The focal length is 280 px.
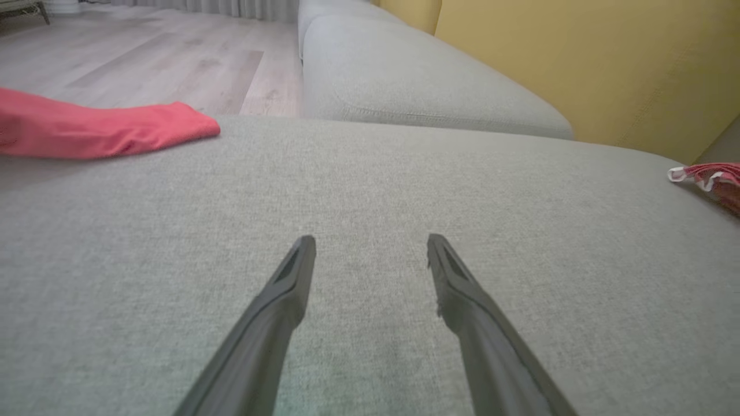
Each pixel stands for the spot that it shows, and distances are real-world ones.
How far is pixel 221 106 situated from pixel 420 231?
1.273 m

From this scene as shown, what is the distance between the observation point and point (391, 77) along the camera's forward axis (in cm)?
54.4

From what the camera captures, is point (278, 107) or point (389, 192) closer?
point (389, 192)

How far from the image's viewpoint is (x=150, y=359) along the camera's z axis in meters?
0.105

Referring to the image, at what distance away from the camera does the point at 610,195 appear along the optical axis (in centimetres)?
26.1

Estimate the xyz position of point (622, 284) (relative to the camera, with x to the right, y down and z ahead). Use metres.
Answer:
(0.159, 0.040, 0.172)

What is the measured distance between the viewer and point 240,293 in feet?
0.427

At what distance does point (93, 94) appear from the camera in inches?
42.09

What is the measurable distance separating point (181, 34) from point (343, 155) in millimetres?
2530

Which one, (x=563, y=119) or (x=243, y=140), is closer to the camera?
(x=243, y=140)

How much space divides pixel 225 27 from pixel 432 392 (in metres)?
3.048

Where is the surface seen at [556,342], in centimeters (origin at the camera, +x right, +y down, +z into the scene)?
(9.2, 6.0, 13.6)

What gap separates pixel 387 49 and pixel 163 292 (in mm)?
747

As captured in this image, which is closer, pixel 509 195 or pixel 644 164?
pixel 509 195

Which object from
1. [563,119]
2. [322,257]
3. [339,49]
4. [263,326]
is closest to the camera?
[263,326]

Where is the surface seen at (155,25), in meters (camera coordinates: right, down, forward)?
(-1.638, -1.496, 2.050)

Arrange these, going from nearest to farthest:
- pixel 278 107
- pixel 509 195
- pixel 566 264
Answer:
1. pixel 566 264
2. pixel 509 195
3. pixel 278 107

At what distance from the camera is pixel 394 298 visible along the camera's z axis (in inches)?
5.51

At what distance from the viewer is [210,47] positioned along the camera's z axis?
177.4cm

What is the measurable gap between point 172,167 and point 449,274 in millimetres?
204

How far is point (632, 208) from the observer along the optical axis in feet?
0.818

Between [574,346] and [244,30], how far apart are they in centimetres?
295.7

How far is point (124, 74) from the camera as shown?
1.264 m
